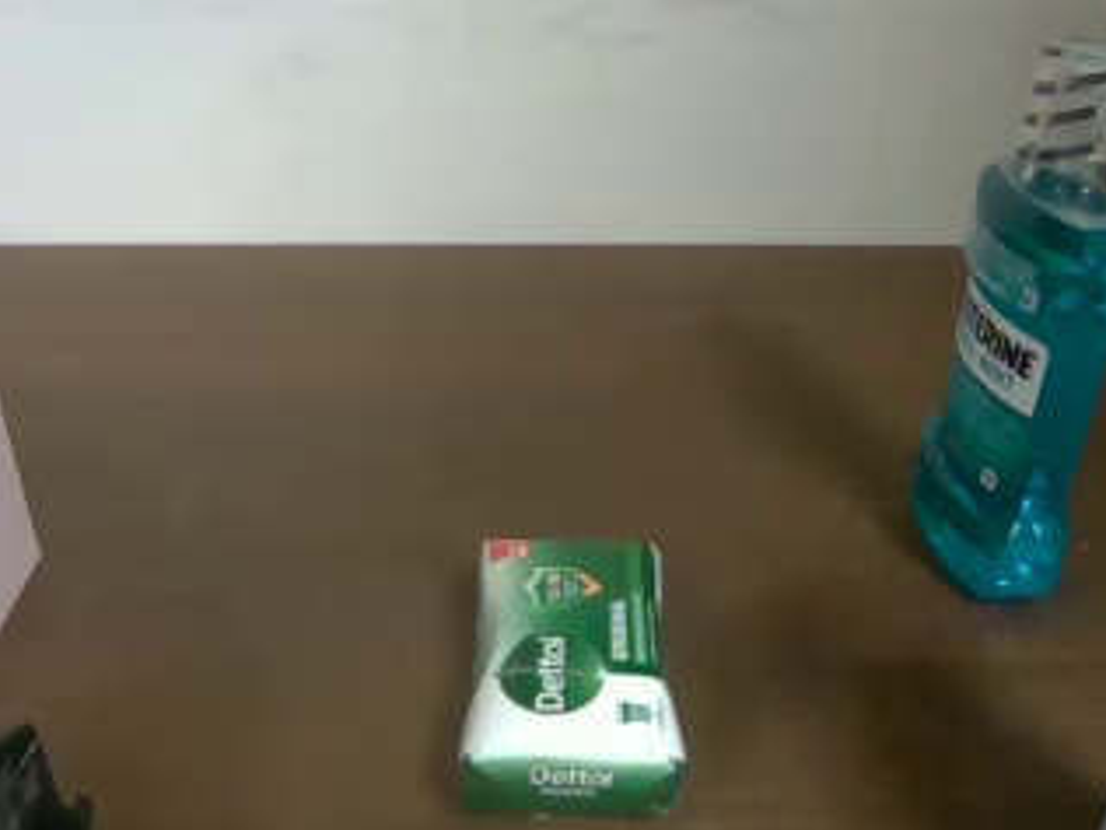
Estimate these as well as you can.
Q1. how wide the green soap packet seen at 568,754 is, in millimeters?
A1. 49 mm

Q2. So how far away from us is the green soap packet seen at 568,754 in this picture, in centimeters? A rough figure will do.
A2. 28 cm

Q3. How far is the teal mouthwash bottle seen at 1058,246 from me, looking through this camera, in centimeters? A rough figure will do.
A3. 33 cm

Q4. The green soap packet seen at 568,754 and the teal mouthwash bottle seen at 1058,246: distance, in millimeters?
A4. 198 mm

